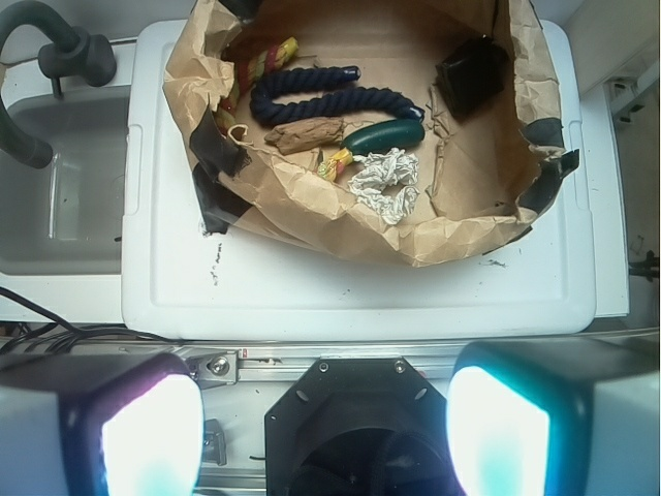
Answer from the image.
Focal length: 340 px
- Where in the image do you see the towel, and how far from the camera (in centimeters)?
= no towel in this image
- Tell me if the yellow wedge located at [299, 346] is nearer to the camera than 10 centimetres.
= yellow wedge not visible
